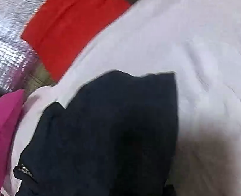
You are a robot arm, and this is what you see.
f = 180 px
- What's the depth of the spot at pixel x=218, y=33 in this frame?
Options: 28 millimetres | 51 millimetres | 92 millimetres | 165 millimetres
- 165 millimetres
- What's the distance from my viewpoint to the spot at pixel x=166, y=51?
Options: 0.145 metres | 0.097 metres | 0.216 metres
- 0.216 metres
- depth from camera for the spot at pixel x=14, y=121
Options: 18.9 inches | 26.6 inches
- 18.9 inches
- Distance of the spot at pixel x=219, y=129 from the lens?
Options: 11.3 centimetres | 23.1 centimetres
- 11.3 centimetres
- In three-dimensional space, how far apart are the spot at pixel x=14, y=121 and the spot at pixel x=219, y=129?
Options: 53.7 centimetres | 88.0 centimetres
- 53.7 centimetres
